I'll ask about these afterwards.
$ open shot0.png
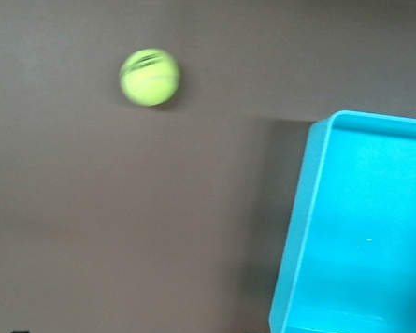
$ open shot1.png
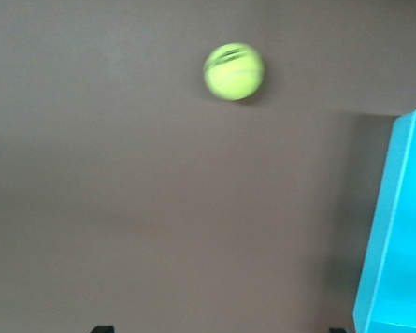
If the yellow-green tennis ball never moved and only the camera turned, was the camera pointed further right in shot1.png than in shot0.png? no
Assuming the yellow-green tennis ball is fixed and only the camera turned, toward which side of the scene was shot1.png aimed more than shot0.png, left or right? left
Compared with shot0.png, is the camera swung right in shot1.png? no
